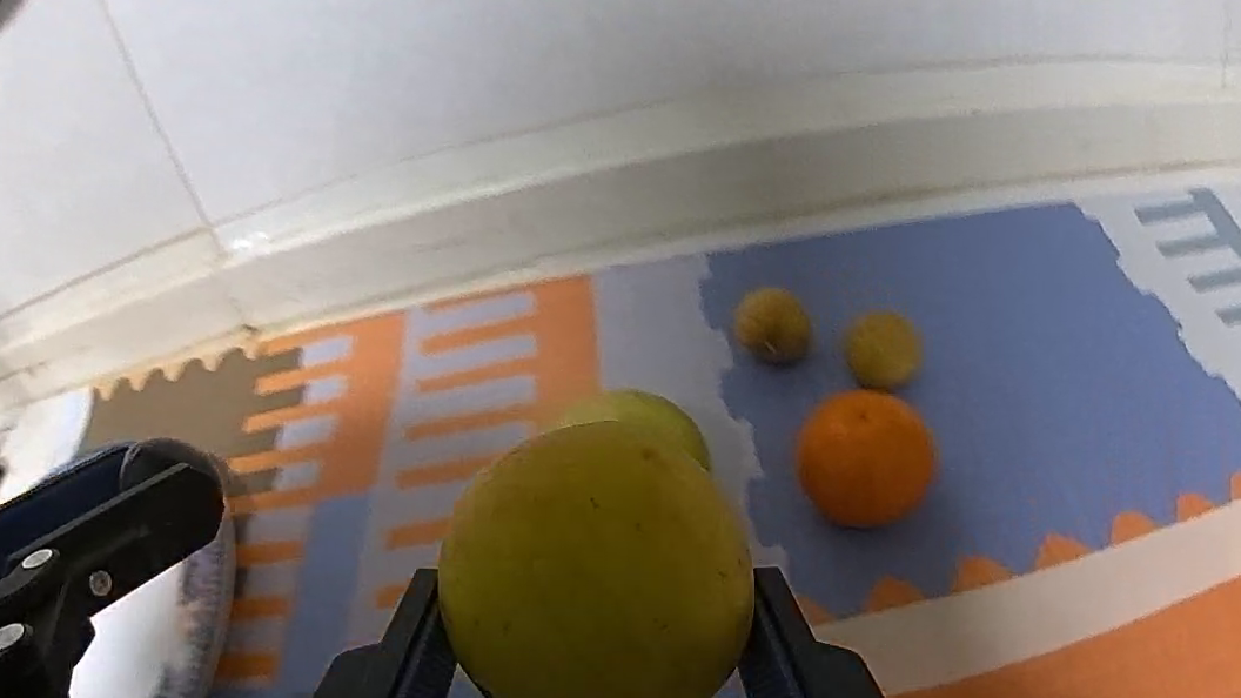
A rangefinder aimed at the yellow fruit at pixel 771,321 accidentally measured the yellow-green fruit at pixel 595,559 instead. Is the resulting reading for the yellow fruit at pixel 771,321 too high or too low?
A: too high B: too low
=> B
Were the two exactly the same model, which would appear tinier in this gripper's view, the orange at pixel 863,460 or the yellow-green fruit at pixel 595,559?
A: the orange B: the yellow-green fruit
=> A
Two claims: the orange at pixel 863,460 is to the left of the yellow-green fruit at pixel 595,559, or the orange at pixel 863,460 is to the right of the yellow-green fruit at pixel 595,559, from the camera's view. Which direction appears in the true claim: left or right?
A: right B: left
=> A
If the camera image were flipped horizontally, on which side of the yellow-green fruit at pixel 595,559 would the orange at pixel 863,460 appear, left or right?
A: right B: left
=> B
